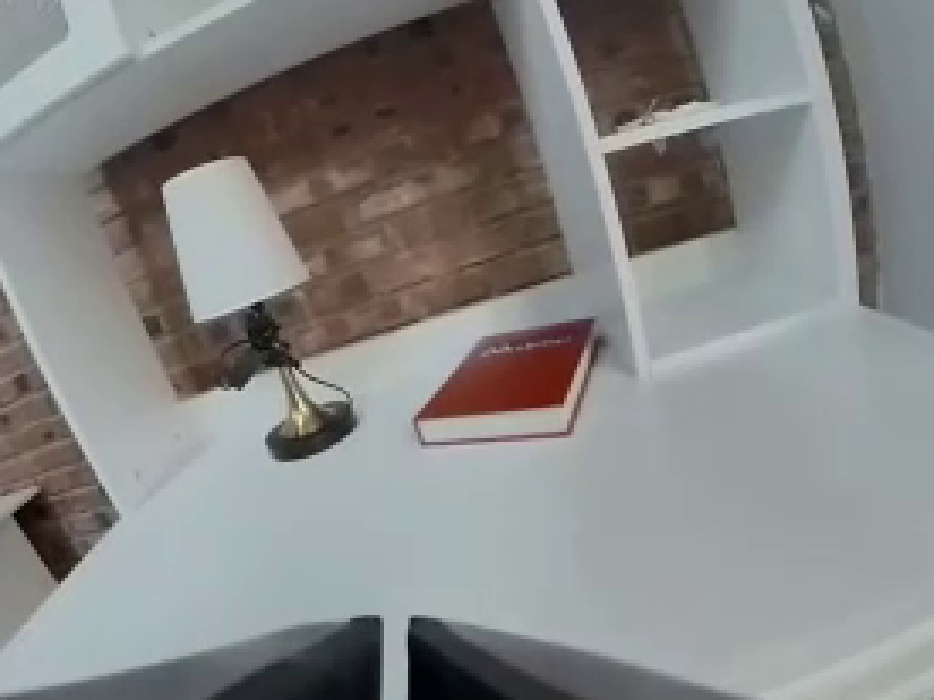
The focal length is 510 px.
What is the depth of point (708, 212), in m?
0.750
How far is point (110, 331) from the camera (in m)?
0.731
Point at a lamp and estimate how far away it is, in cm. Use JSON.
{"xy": [236, 270], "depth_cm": 56.8}
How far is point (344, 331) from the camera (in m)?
0.866
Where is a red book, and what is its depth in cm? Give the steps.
Location: (511, 378)
Edge pixels: (435, 391), (584, 376)
Apparent size = sqrt((584 - 435)^2 + (391 - 376)^2) = 150 px
Physical size: about 17.4 cm
Distance = focal length * physical size / apparent size = 510 * 17.4 / 150 = 59.2 cm
